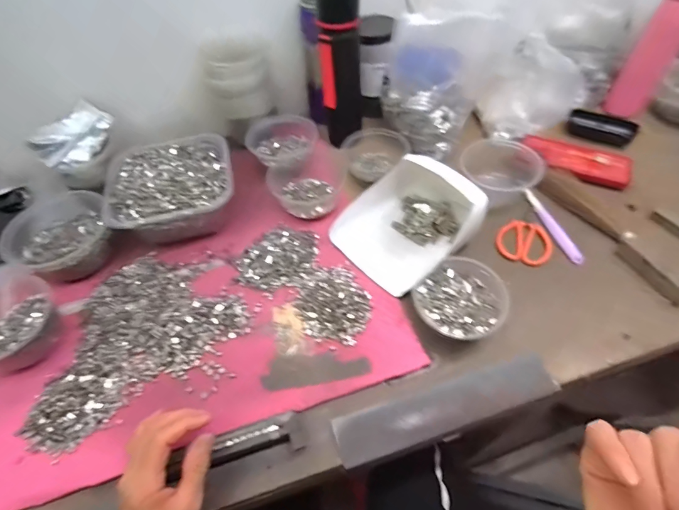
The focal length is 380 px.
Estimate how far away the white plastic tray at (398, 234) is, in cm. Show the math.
Endpoints: (359, 268), (464, 176)
Actual span ≈ 19.3 cm
Span in pixels = √((464 − 359)² + (268 − 176)²) = 140 px
Depth = focal length × actual span / span in pixels = 380 × 19.3 / 140 = 52.4 cm
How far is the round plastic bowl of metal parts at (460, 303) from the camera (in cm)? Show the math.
Endpoints: (436, 268), (495, 332)
Actual span ≈ 10.4 cm
Span in pixels = √((495 − 436)² + (332 − 268)²) = 87 px
Depth = focal length × actual span / span in pixels = 380 × 10.4 / 87 = 45.4 cm
